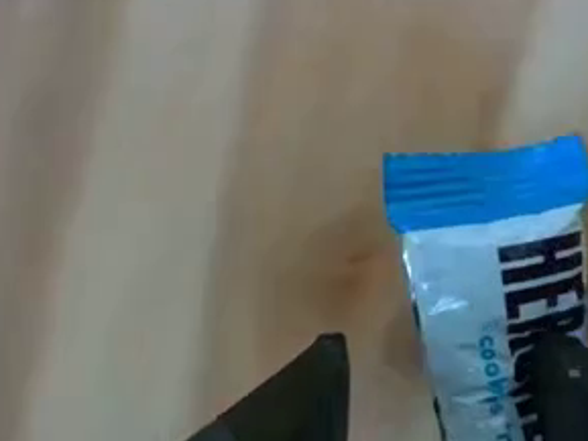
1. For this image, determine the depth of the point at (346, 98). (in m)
0.105 m
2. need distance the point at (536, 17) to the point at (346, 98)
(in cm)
3.2 cm
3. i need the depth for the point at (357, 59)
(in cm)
10.3 cm
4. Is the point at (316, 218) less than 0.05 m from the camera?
No
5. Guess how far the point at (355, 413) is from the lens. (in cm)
11.5 cm
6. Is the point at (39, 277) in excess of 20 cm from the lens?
No
